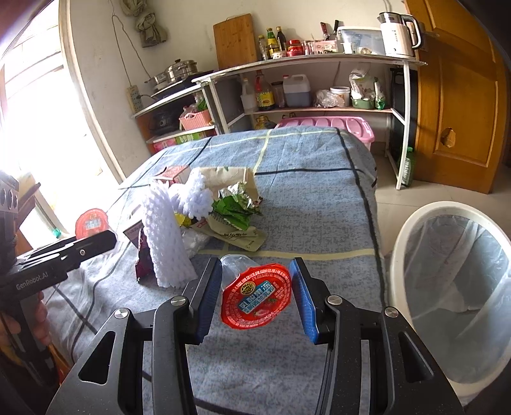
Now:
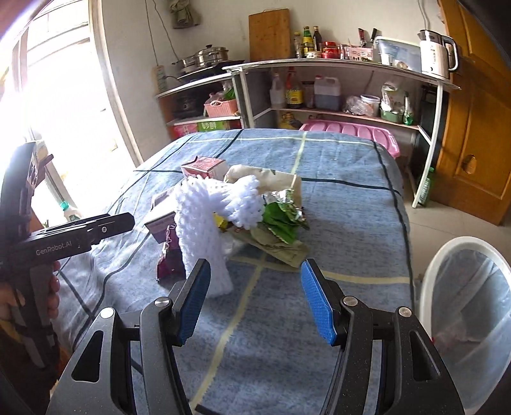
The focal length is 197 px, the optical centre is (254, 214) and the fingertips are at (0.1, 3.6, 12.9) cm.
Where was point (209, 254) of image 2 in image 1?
[171, 246]
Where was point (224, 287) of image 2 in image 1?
[187, 277]
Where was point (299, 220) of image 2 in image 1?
[250, 207]
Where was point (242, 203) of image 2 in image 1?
[191, 197]
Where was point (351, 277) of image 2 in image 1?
[309, 255]
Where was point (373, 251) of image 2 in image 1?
[332, 228]
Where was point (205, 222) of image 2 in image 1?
[166, 220]
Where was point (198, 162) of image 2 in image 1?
[166, 172]
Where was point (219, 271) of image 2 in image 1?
[183, 263]
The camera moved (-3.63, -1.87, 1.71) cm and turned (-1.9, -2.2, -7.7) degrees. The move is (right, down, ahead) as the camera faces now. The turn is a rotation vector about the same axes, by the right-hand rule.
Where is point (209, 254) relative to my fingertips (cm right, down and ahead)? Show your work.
Same point in image 1: (171, 246)
Lens distortion: too large to triangulate
Depth by eye ≈ 15.2 cm
Right of the camera ≈ -3.6 cm
Down from the camera ≈ 3.2 cm
Offset = (right, down, depth) − fingertips = (-3.6, 3.2, 15.2) − (0.1, 3.6, 12.9) = (-3.7, -0.4, 2.3) cm
Between the fingers? no
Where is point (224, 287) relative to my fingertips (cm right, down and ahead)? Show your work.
Same point in image 1: (187, 277)
Lens distortion: too large to triangulate
Depth by eye ≈ 15.3 cm
Right of the camera ≈ -2.5 cm
Down from the camera ≈ 6.0 cm
Offset = (right, down, depth) − fingertips = (-2.5, 6.0, 15.3) − (0.1, 3.6, 12.9) = (-2.6, 2.4, 2.4) cm
Between the fingers? no
